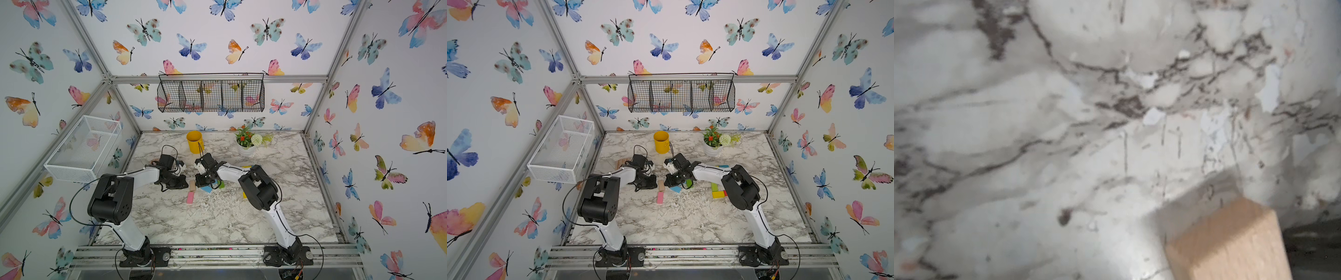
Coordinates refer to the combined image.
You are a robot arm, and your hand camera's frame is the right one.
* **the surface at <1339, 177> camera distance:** 115 mm
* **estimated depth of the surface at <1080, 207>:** 86 mm
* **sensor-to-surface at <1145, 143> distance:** 89 mm
